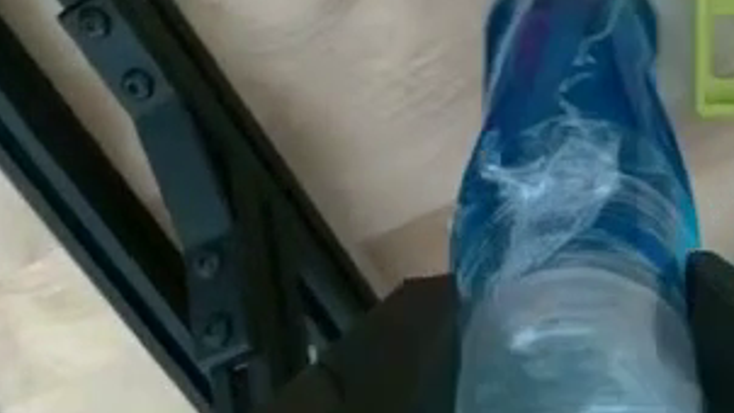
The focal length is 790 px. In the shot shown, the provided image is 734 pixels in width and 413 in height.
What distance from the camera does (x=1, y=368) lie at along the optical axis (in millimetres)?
346

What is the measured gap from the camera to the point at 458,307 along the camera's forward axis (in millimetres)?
94

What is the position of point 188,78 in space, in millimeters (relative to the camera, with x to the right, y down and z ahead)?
(-52, -38, 243)

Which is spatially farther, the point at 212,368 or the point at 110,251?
the point at 110,251

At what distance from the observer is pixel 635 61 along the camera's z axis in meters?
0.139

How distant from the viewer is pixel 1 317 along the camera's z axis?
1.080 feet

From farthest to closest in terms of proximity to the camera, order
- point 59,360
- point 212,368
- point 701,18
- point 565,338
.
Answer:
1. point 59,360
2. point 212,368
3. point 701,18
4. point 565,338

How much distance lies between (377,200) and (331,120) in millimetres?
31

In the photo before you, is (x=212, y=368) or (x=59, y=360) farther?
(x=59, y=360)

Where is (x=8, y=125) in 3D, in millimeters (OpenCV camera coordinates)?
(-110, -26, 264)

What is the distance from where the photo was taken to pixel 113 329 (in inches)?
12.18

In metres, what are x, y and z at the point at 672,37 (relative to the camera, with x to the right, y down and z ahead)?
(0.086, -0.048, 0.210)

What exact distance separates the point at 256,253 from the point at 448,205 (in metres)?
0.063

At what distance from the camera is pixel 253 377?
224 millimetres

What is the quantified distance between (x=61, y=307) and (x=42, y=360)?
1.39 inches

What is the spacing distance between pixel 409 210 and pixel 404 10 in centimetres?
6.7

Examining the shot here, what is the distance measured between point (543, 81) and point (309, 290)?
145 millimetres

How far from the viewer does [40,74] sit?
26.8 cm

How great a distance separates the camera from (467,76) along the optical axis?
234 mm

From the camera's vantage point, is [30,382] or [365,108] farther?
[30,382]

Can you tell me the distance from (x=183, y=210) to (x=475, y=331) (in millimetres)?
160

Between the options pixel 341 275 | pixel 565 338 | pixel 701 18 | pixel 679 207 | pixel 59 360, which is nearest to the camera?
pixel 565 338

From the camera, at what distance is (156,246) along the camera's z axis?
28.1 centimetres
